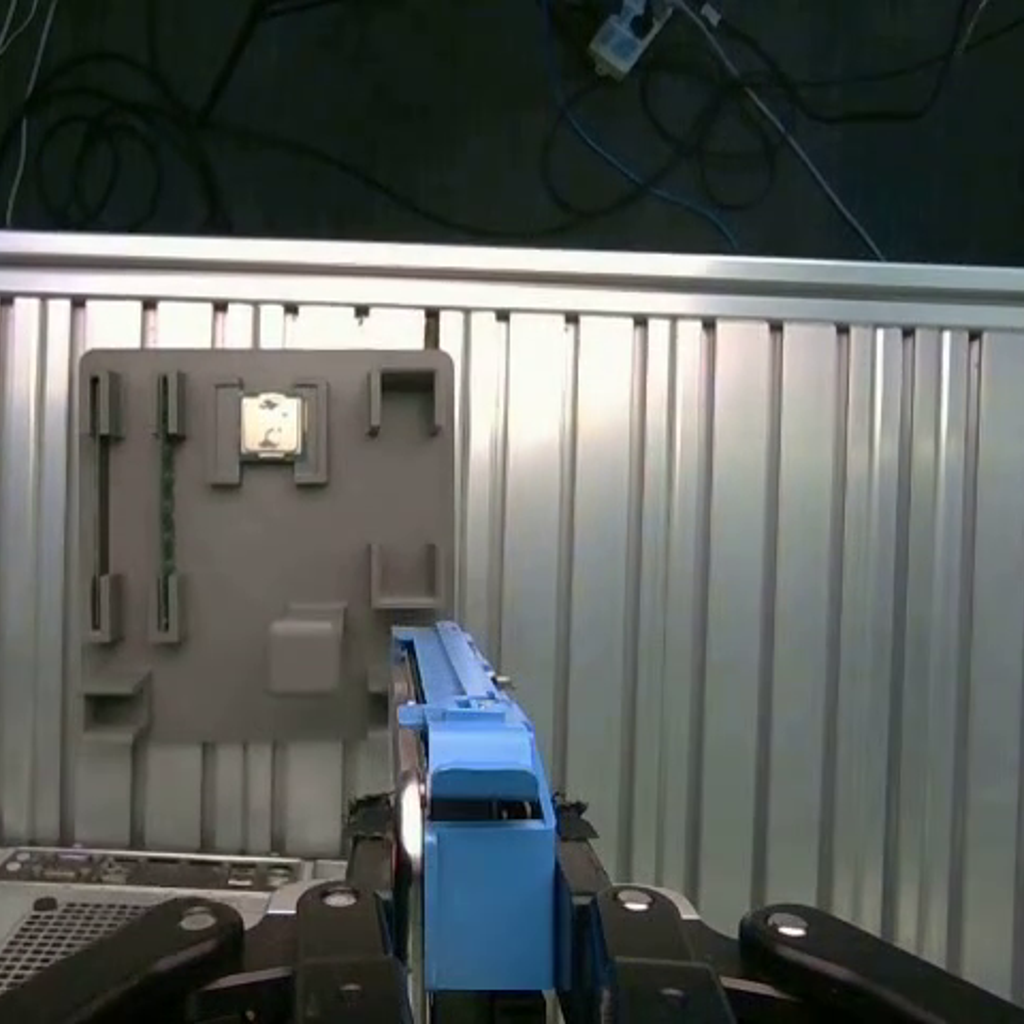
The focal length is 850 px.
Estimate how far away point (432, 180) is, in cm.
129.2
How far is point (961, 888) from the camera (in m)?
0.490
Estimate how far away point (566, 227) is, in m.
1.299
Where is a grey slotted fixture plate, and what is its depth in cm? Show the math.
Location: (267, 545)
Opposite edges: (263, 353), (263, 739)
Apparent size = 739 - 353 = 386 px
Real size ≈ 21.4 cm
Distance from the camera = focal length × real size / apparent size = 850 × 21.4 / 386 = 47.1 cm
